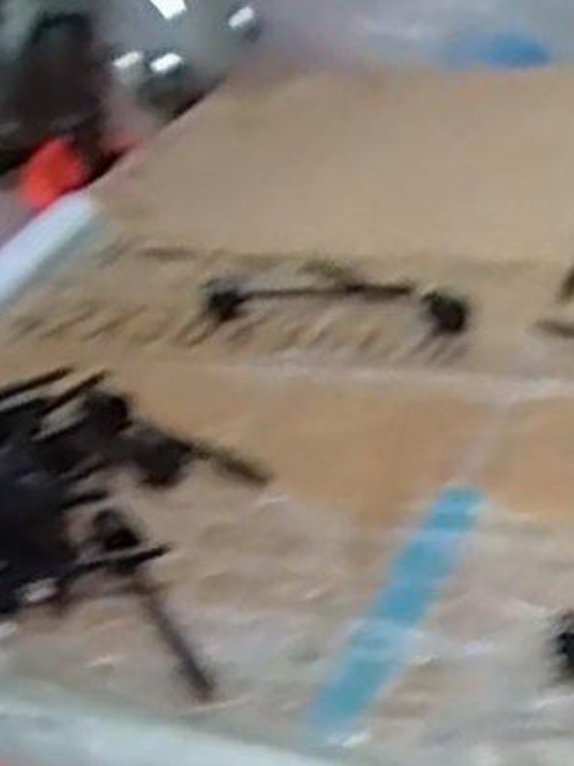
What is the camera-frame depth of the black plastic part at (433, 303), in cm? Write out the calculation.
Opposite edges: (204, 298), (470, 310)
Physical size parallel to the image plane ≈ 10.8 cm
Apparent size = √((470 − 204)² + (310 − 298)²) = 266 px
Focal length ≈ 1360 px
Distance = focal length × physical size ÷ apparent size = 1360 × 10.8 ÷ 266 = 55.2 cm
